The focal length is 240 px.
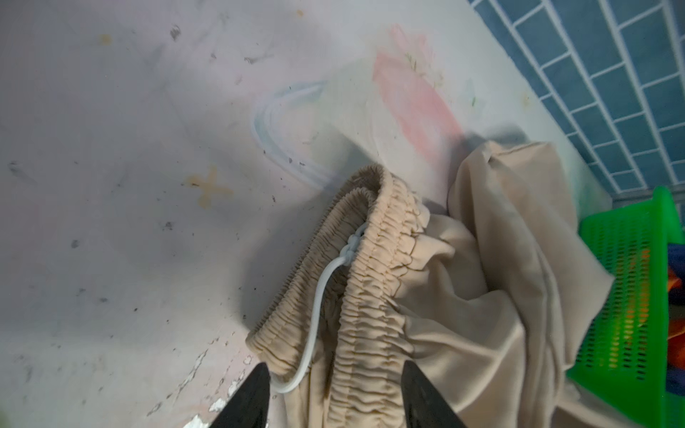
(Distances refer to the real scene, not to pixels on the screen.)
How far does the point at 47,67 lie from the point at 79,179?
50mm

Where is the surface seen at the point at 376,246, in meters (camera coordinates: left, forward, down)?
(-0.024, 0.138, 0.008)

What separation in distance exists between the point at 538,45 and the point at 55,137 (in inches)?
21.54

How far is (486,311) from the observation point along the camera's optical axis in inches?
6.93

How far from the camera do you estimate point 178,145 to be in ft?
0.449

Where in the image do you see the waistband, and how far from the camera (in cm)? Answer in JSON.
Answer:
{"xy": [374, 296], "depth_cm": 13.3}

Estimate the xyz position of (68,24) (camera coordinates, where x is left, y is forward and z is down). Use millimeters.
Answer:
(129, 117, -95)

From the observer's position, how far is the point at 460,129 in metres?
0.284

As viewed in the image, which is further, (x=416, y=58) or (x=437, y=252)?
(x=416, y=58)

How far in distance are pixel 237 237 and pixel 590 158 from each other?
2.542 ft

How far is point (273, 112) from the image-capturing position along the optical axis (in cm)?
16.7

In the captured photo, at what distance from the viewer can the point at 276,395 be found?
6.13 inches

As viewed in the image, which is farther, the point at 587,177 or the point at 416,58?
the point at 587,177

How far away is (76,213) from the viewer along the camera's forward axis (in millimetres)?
115

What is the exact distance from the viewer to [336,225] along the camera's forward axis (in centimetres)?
15.3

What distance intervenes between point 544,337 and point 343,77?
24.2cm

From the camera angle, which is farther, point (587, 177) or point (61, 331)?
point (587, 177)

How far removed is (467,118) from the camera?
294 mm
